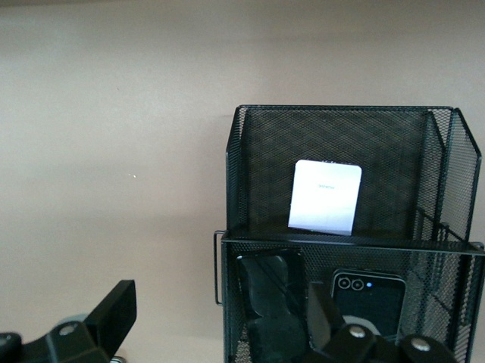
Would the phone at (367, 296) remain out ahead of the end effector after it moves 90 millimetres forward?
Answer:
yes
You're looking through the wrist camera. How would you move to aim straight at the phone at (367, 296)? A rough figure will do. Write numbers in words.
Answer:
one hundred thirty-eight millimetres right and seventy-three millimetres down
